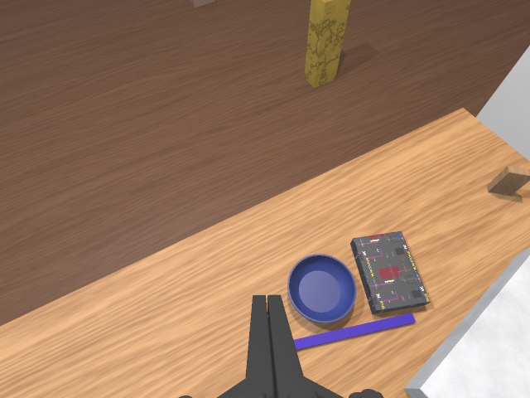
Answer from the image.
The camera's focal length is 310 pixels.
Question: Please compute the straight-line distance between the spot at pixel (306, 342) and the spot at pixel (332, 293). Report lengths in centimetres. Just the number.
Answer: 6.5

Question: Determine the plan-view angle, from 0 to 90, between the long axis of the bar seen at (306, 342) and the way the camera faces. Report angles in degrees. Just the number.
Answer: 81

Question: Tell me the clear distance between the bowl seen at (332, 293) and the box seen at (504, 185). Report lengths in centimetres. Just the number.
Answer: 25.4

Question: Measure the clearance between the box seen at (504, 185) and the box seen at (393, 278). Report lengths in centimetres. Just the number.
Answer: 16.2

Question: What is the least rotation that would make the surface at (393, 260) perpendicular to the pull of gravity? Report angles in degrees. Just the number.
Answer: 0

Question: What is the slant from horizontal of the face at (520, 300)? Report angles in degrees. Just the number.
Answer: 0

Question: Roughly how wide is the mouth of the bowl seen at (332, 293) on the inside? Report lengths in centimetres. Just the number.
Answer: 7.7

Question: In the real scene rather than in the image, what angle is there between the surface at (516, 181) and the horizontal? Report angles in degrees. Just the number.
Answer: 90

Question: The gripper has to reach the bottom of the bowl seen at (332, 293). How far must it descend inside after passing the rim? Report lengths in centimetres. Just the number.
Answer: 2.0

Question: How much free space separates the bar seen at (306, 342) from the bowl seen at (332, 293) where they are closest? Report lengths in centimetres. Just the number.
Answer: 1.2

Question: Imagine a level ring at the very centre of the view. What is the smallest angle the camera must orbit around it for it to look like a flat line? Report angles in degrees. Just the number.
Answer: 59

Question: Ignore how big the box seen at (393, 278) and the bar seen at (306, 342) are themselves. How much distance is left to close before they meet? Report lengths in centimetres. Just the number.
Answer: 0.6

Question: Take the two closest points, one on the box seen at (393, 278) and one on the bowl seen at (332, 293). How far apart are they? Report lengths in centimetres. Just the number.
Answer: 1.5

